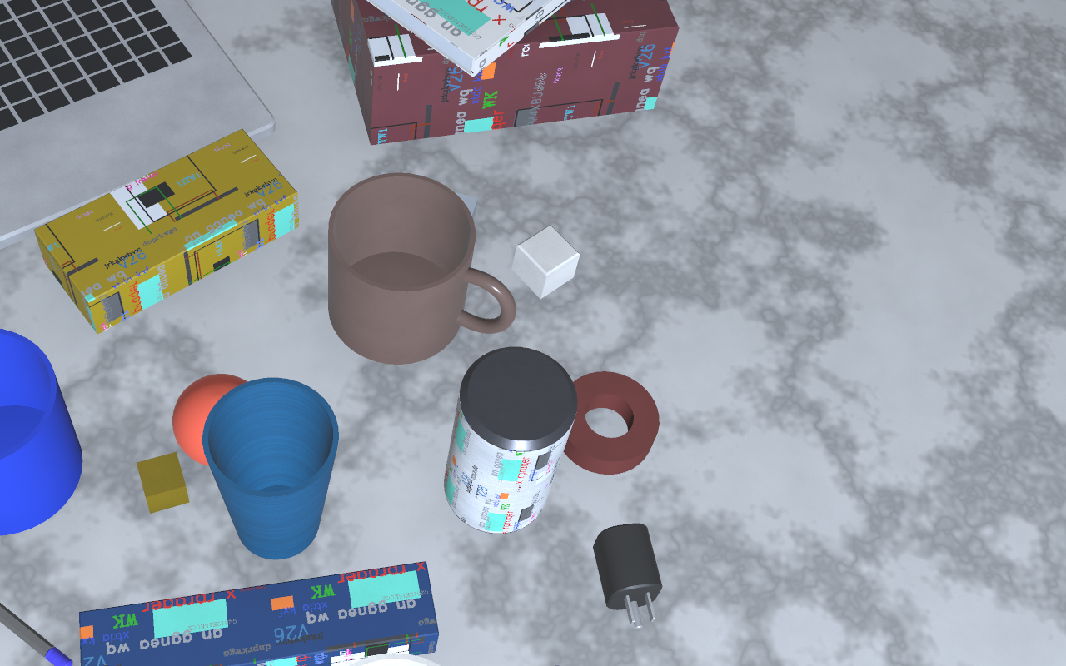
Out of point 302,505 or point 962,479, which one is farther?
point 962,479

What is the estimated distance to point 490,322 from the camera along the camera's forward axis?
0.839m

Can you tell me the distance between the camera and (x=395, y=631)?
0.719 meters

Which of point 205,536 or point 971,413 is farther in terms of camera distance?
point 971,413

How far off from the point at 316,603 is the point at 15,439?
220 millimetres

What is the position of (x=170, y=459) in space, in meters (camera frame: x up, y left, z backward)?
(-0.075, 0.216, -0.767)

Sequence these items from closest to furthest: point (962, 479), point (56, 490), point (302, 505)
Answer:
point (302, 505) < point (56, 490) < point (962, 479)

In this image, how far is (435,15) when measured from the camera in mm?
875

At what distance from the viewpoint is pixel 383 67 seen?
87.7cm

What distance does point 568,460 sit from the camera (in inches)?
32.63

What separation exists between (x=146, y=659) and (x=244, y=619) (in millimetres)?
55

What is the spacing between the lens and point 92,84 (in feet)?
3.030

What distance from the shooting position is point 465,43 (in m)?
0.865

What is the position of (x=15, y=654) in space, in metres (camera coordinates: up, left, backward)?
(-0.180, 0.289, -0.718)

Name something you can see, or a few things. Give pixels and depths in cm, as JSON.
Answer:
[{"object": "cube", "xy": [545, 261], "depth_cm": 87.1}]

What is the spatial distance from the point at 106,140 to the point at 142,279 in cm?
13.8

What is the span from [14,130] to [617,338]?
44.3 centimetres

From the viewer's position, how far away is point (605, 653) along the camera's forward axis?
2.508 feet
